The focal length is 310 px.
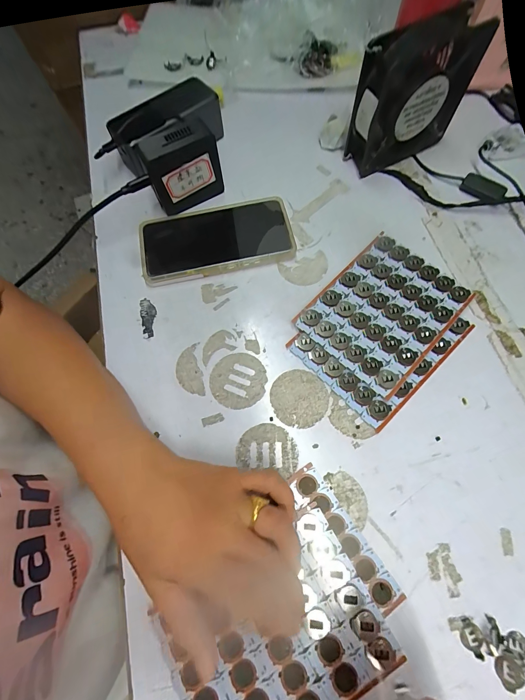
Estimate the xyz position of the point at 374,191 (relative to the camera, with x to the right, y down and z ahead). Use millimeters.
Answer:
(139, -197, 382)

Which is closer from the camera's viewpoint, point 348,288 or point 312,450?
point 312,450

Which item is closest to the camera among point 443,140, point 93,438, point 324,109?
point 93,438

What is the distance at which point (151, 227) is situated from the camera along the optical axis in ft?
1.274

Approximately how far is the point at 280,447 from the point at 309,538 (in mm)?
73

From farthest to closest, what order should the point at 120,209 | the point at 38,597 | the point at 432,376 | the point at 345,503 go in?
the point at 120,209 → the point at 432,376 → the point at 345,503 → the point at 38,597

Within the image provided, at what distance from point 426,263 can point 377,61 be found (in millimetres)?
202

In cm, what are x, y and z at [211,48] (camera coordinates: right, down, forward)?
(-8.1, -47.6, 48.8)

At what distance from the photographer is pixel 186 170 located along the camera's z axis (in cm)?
33.4

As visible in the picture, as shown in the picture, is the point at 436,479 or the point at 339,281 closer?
the point at 436,479

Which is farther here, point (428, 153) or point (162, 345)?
point (428, 153)

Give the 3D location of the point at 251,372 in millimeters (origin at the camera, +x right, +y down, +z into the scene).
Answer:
(-10, 22, 300)

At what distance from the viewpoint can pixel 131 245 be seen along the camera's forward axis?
0.360 m

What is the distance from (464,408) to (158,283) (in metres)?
0.328

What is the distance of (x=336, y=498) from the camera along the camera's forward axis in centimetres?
25.9

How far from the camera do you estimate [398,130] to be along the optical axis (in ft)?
1.139

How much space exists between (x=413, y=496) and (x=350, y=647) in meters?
0.117

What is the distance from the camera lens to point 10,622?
16.0 centimetres

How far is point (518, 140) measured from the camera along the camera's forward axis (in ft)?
1.259

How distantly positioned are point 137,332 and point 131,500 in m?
0.170

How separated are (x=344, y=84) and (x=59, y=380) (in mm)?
550

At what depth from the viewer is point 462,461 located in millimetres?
268

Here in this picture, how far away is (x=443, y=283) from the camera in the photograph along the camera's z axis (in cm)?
31.7
